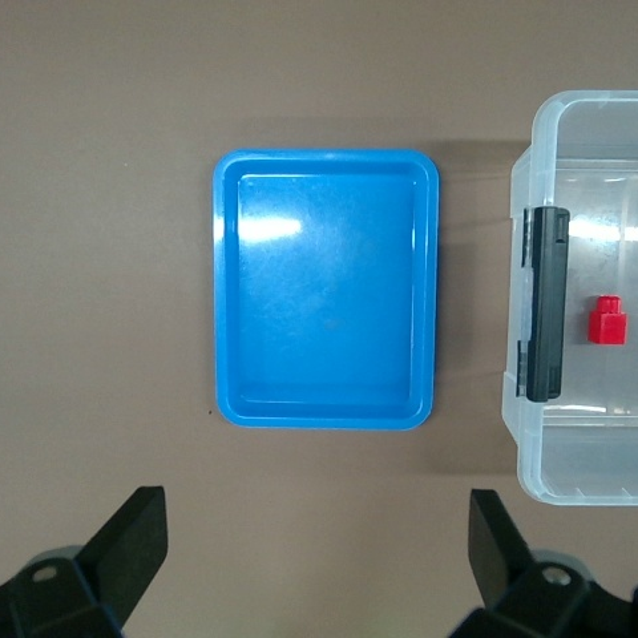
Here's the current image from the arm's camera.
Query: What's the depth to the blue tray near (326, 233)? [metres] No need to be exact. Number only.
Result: 0.63
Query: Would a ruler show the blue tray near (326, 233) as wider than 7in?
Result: Yes.
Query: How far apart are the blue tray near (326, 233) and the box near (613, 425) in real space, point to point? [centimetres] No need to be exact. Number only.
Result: 44
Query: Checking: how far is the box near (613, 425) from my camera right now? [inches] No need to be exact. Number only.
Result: 26
